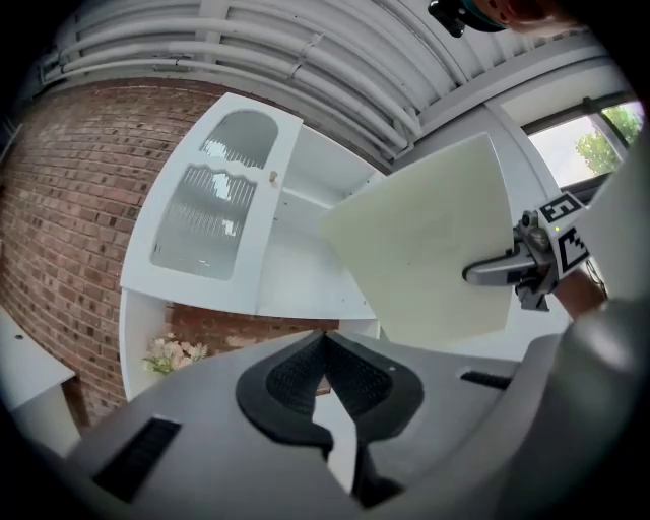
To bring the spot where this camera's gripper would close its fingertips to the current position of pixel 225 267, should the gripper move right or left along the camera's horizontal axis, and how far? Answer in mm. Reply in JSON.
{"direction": "left", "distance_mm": 213}

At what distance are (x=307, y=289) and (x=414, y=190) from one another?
551mm

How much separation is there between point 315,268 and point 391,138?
4.005 feet

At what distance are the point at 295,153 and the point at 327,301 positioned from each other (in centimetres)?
66.9

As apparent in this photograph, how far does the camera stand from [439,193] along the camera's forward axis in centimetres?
14.8

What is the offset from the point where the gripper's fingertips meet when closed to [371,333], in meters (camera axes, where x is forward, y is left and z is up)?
(0.391, -0.157, -0.218)

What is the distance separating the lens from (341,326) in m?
0.652

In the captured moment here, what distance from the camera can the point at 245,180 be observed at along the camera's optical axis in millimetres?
325

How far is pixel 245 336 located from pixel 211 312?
0.162 metres

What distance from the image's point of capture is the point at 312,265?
661mm

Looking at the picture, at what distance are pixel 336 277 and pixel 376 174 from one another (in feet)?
1.755

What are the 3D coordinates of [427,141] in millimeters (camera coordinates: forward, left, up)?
(1110, -989, 1129)

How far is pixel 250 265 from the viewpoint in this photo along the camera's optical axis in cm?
30.6

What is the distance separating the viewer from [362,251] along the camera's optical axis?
223 millimetres

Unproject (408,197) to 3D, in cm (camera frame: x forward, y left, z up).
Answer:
(16.5, -10.1, 7.3)

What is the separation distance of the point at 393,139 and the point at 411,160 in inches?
15.04

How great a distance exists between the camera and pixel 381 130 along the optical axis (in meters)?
0.950

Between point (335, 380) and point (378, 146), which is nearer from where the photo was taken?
point (335, 380)

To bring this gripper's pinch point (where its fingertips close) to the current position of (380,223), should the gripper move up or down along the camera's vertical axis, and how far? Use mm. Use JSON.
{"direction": "up", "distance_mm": 98}

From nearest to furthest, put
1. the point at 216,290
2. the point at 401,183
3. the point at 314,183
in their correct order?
the point at 401,183 → the point at 216,290 → the point at 314,183

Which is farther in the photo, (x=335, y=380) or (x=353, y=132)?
(x=353, y=132)

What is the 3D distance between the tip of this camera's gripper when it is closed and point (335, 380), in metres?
0.038

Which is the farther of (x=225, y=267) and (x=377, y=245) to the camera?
(x=225, y=267)

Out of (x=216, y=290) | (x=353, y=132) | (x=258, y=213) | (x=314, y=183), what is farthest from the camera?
(x=353, y=132)

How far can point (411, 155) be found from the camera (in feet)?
4.122

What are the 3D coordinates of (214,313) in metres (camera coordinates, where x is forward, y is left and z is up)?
(0.495, 0.422, -0.213)

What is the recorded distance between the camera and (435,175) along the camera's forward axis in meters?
0.141
